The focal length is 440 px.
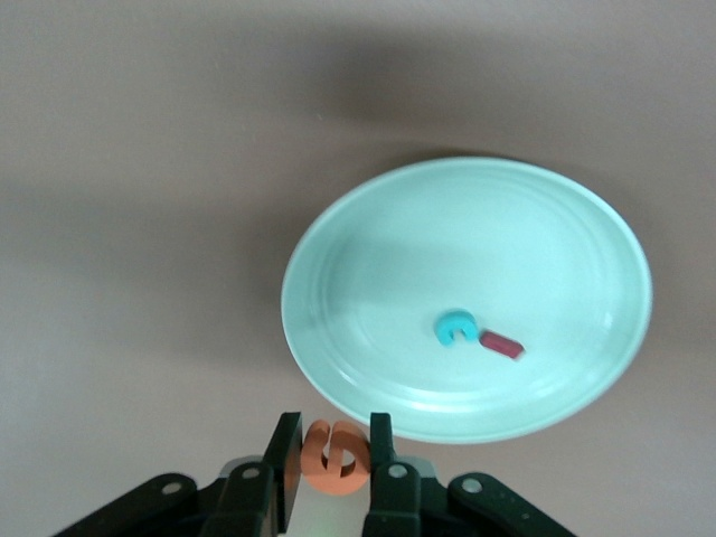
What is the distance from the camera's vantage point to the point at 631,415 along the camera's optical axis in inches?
11.82

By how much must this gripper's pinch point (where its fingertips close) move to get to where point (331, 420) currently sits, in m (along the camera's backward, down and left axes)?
(-0.164, 0.049, 0.012)

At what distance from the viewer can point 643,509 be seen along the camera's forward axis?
361 millimetres

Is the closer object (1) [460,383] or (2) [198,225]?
(2) [198,225]

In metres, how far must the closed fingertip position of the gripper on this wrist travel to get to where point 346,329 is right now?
0.11

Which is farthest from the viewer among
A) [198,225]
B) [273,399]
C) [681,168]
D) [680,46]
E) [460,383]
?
[273,399]

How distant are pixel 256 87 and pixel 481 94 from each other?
10.4cm

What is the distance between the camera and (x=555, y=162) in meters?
0.21

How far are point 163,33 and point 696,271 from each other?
0.30 m

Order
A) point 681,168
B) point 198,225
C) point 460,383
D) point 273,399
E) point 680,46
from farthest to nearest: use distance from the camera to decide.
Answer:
point 273,399
point 460,383
point 198,225
point 681,168
point 680,46

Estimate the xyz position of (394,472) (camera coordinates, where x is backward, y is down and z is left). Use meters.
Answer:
(-0.116, 0.054, -0.009)

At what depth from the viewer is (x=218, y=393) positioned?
32.3 cm

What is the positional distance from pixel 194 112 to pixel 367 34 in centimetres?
9.1

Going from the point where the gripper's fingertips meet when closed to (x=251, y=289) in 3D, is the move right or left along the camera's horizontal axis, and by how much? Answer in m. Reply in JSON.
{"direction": "left", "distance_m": 0.058}

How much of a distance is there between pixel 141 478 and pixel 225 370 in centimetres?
18.5

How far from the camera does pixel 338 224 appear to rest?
0.22 metres

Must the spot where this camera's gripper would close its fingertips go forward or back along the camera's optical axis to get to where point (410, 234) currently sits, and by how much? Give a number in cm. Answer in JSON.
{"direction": "forward", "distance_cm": 6.8}

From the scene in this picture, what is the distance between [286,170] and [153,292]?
4.94 inches

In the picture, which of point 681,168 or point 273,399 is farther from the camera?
point 273,399

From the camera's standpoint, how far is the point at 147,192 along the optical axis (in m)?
0.24

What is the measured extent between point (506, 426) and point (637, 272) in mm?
127

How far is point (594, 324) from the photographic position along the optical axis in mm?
247

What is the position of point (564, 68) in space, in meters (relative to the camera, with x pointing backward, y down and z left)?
(-0.187, -0.089, -0.088)

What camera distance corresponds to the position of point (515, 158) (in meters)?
0.21

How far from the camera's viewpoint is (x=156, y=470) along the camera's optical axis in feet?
1.28

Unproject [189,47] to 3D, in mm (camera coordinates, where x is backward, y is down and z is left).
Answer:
(-195, -103, 78)

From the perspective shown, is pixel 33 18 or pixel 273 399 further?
pixel 273 399
